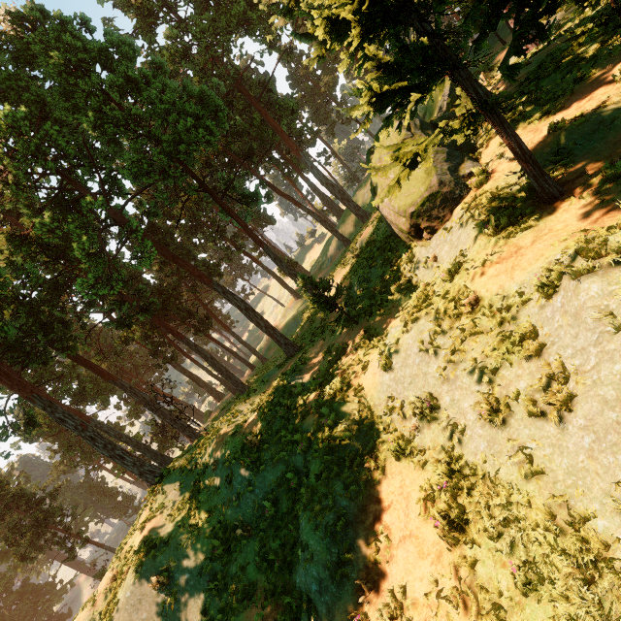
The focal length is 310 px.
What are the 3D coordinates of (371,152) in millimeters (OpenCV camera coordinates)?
(2824, -7343, 14461)

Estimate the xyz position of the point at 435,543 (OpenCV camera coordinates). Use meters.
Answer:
(2.41, 4.50, 5.99)

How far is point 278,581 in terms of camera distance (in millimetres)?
9445

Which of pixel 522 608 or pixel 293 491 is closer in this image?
pixel 522 608

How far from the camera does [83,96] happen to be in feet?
53.9

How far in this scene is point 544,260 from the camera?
5.72 m

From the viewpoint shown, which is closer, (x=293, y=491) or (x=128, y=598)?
(x=293, y=491)

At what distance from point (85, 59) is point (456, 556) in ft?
79.1

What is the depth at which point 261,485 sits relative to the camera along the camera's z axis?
1219 cm

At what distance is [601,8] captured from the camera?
12.1m

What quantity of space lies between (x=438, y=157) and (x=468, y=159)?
106cm

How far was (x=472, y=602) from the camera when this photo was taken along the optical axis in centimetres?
484

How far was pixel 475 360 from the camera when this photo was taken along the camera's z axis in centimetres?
640

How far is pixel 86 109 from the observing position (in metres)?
16.8

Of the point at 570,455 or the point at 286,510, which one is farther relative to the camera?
the point at 286,510

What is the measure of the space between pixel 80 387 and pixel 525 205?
54.6m

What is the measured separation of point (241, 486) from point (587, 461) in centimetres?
1196

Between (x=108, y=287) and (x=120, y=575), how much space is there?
13.5 metres

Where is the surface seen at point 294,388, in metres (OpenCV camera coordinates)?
(-0.70, 3.42, 13.59)

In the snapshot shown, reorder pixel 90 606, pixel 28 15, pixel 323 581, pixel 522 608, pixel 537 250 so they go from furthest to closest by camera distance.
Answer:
1. pixel 28 15
2. pixel 90 606
3. pixel 323 581
4. pixel 537 250
5. pixel 522 608

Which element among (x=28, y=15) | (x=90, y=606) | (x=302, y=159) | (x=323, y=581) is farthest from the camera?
(x=302, y=159)

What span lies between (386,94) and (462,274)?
4471 mm

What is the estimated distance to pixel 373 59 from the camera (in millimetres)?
6414
